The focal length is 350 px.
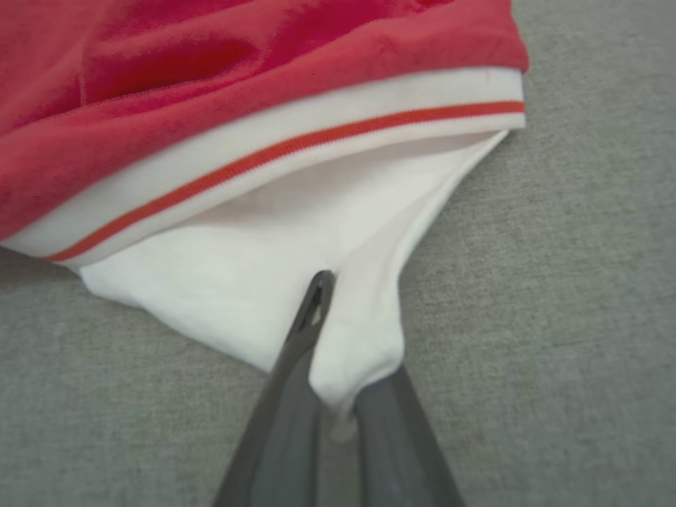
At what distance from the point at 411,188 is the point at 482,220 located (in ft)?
0.07

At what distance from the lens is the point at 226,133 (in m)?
0.09

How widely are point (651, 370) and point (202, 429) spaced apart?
11.0 centimetres

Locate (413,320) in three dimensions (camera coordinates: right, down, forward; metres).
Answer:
(0.020, 0.017, 0.092)

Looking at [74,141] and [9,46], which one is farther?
[9,46]

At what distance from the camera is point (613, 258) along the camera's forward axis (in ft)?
0.31

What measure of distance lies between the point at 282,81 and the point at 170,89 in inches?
1.22

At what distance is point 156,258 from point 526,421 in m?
0.10

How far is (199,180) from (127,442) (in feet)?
0.23

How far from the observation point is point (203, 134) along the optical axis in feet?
0.29

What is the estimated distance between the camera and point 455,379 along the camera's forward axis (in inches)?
3.38

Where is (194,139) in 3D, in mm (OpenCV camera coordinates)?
(-37, -30, 88)

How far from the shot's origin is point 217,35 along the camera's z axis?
0.09m

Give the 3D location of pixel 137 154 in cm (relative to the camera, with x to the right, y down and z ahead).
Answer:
(-5.1, -2.5, 8.6)

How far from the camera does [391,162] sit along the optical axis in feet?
0.35

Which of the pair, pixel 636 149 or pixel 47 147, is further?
pixel 636 149

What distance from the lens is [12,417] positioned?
92 mm

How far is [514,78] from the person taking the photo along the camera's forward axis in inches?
4.16

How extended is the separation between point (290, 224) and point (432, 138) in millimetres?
50

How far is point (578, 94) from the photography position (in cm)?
11.7

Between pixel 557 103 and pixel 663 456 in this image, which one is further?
pixel 557 103
